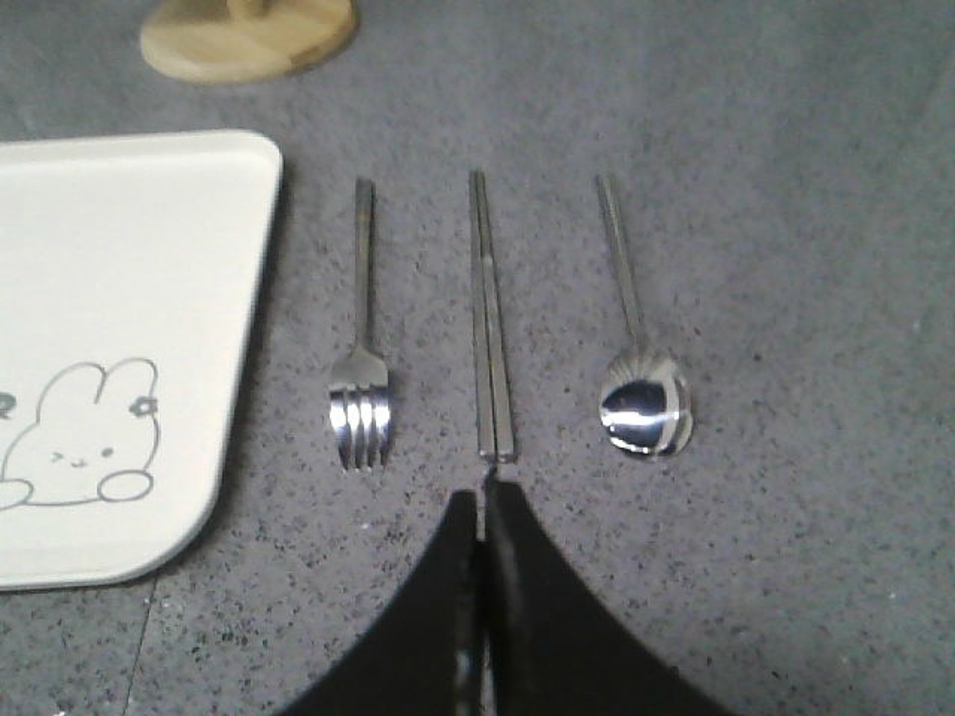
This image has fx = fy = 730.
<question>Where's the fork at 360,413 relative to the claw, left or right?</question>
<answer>left</answer>
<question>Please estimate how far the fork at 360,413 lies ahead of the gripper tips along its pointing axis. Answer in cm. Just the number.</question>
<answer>16.6</answer>
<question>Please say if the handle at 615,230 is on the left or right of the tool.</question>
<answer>right</answer>
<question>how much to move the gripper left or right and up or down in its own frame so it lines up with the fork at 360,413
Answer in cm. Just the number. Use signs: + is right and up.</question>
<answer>-4.9, -5.9</answer>
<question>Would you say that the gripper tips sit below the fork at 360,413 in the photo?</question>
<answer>yes</answer>
